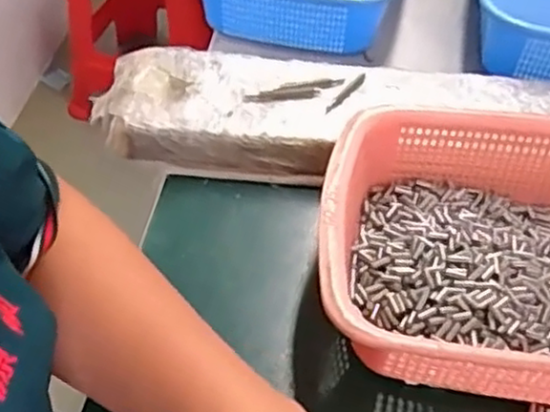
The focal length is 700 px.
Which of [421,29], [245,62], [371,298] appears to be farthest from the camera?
[421,29]

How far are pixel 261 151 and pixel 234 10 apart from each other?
0.592ft

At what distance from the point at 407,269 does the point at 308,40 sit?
0.289 meters

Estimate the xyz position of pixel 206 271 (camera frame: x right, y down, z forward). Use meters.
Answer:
(-0.050, 0.048, 0.497)

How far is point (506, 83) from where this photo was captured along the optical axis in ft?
1.974

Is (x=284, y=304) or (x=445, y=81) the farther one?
(x=445, y=81)

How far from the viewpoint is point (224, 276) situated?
0.496 metres

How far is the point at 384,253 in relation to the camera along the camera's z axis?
477 mm

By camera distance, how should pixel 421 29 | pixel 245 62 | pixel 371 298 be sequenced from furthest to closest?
pixel 421 29 → pixel 245 62 → pixel 371 298

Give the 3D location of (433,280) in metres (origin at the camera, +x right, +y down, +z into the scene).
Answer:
(0.102, 0.049, 0.453)

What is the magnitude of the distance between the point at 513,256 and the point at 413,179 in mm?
98

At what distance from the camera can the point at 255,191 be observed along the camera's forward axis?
0.552 meters

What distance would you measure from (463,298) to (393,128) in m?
0.143

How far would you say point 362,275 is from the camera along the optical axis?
471 mm

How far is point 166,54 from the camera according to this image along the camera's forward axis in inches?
23.50

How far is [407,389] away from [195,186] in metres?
0.227

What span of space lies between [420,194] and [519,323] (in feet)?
0.422

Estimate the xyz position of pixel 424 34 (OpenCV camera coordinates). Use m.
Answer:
(0.149, -0.171, 0.727)

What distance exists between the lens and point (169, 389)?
1.052 feet

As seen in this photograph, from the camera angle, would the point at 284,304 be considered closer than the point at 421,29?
Yes

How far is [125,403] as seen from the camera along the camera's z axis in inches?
13.34

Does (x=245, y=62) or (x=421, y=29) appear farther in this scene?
(x=421, y=29)

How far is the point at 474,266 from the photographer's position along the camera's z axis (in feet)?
1.515
